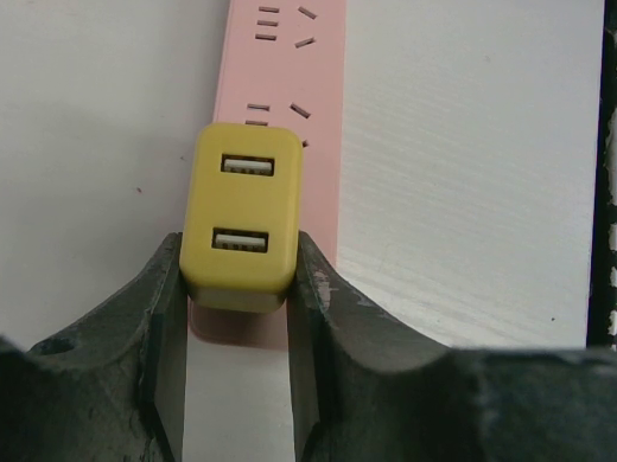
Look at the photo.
- Give me the width of the yellow plug, please. Use a full sentence.
- Side to side, the width of the yellow plug is about 25 millimeters.
- How much does the yellow plug measure along its longest side? Use a full sentence.
- Measured end to end, the yellow plug is approximately 43 millimeters.
- What distance separates the yellow plug from the camera? Use a full sentence.
- The yellow plug is at a depth of 113 millimeters.
